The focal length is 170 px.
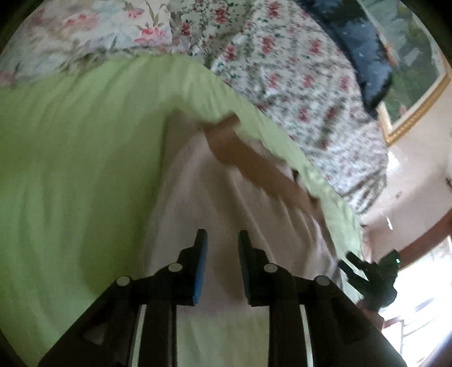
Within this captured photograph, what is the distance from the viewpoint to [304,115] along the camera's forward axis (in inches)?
19.30

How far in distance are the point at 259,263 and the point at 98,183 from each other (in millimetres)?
168

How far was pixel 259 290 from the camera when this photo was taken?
0.225 ft

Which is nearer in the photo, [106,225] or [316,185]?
[106,225]

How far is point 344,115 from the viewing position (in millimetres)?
457

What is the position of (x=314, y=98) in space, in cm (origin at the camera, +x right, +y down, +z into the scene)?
(28.5, -27.8, 43.0)

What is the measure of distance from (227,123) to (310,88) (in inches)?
13.32

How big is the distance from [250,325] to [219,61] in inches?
22.55

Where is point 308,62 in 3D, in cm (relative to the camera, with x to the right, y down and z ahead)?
(23.8, -34.6, 33.9)

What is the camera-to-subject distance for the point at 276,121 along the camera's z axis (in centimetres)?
52.0

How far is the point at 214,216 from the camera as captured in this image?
20.6cm

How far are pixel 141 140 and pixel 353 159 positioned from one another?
82.9cm

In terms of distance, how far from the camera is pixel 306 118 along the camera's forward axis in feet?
1.634

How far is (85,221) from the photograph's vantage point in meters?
0.124

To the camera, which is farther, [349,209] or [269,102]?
[349,209]

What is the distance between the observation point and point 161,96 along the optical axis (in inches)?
10.19

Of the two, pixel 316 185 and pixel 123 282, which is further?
pixel 316 185
